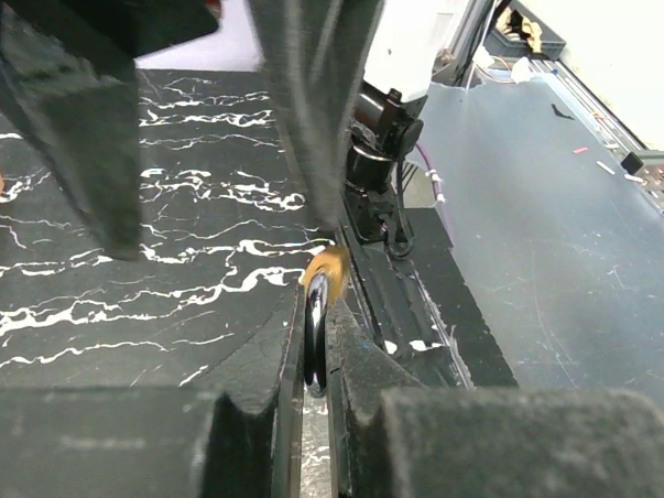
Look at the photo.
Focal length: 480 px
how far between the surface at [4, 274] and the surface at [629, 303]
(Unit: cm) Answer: It's about 67.3 cm.
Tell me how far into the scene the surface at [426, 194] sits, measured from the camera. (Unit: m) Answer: Approximately 0.616 m.
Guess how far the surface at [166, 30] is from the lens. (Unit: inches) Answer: The camera is 6.4 in from the surface at [166, 30].
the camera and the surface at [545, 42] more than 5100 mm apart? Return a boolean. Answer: false
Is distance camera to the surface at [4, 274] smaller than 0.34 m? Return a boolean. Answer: false
